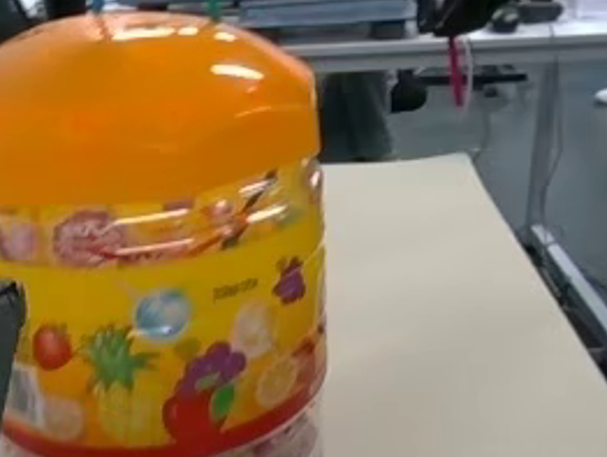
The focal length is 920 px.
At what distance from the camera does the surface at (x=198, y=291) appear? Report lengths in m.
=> 0.308 metres
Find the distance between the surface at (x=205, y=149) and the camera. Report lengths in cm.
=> 29.4 centimetres
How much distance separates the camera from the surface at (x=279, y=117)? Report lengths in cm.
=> 31.1 centimetres
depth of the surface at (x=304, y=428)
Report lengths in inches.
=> 14.5 inches
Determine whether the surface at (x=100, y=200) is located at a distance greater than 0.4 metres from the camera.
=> no
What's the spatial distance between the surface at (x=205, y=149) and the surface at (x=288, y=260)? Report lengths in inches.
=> 2.3 inches
